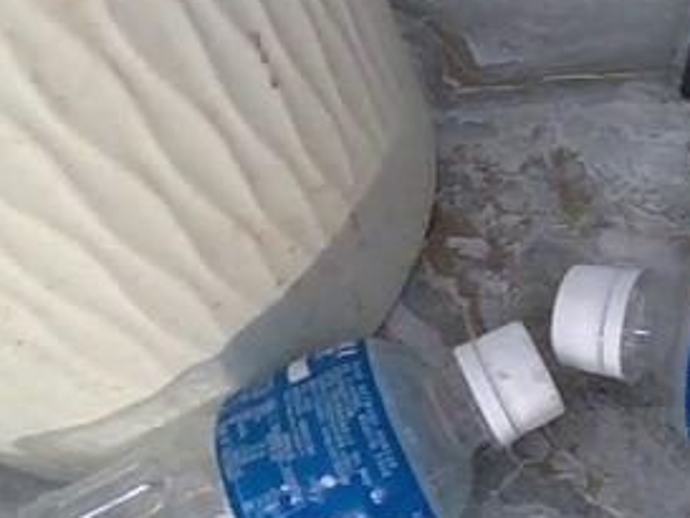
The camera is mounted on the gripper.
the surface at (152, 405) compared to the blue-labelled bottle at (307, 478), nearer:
blue-labelled bottle at (307, 478)
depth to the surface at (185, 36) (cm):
22.6
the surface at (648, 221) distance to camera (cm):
32.3
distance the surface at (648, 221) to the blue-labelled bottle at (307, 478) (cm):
14.9
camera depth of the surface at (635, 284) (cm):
26.1
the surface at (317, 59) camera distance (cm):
26.7
